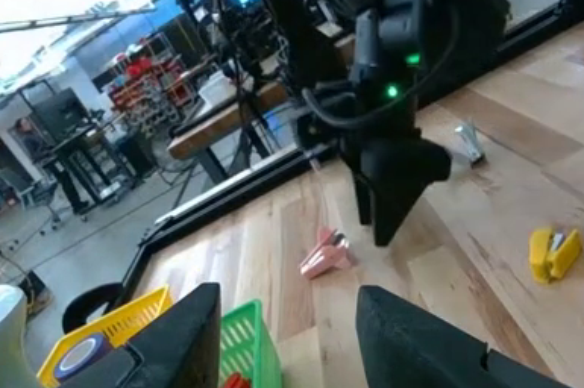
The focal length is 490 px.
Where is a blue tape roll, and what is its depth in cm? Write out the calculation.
Position in the image: (91, 347)
Opposite edges: (54, 373), (107, 338)
Span in the image = √((107 - 54)² + (373 - 338)²) = 64 px
Physical span ≈ 6.4 cm
Depth = focal length · physical span / span in the image = 490 · 6.4 / 64 = 49.0 cm
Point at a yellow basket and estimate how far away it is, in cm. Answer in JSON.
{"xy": [122, 323], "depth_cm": 53.4}
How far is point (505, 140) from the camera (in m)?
0.516
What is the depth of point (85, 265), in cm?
395.3
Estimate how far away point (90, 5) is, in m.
4.606
